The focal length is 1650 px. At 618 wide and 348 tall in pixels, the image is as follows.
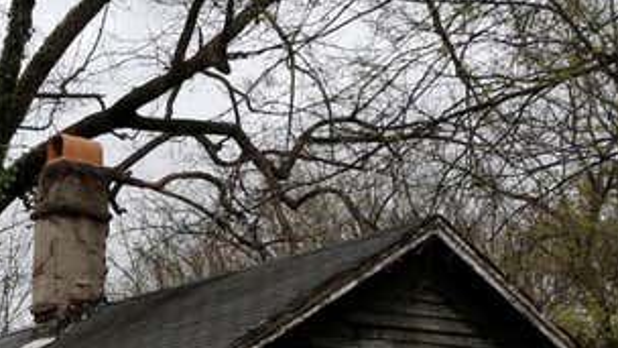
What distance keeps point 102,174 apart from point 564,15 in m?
8.20

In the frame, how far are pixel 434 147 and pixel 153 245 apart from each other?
74.6 ft

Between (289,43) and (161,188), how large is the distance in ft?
44.7

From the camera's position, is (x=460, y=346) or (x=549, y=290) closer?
(x=460, y=346)

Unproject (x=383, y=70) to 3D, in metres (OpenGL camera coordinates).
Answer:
(0.57, 0.80, -12.84)

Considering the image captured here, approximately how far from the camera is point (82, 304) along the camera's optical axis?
722 inches

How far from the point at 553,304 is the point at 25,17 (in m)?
11.0

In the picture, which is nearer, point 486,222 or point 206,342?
point 206,342

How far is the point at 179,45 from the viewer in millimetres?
27838

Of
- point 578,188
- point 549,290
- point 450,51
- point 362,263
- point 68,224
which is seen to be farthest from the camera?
point 549,290

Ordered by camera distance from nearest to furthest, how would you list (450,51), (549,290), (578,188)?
(450,51) < (578,188) < (549,290)

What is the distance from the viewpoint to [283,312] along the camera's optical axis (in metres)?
13.7

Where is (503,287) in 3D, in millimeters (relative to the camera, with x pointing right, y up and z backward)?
(1741, -1023, -14975)

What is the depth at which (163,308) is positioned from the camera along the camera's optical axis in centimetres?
1688

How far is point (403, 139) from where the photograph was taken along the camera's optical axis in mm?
12747

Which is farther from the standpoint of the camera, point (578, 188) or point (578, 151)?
point (578, 188)

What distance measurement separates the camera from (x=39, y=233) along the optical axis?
18455 mm

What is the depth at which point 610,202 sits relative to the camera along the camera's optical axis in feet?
83.7

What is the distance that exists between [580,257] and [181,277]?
19.1 m

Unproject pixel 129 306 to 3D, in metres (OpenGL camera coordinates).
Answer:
(-1.95, -1.43, -17.83)

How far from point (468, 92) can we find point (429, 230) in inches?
111

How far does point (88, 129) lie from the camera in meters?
31.0

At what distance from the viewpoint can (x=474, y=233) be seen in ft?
95.9
